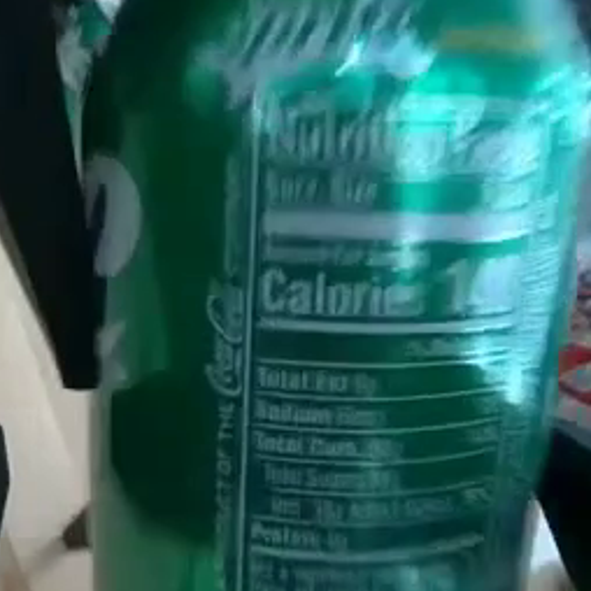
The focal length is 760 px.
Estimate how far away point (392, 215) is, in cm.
7.4
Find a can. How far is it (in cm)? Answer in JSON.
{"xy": [329, 343], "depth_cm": 7.7}
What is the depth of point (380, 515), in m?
0.08
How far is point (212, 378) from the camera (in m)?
0.08
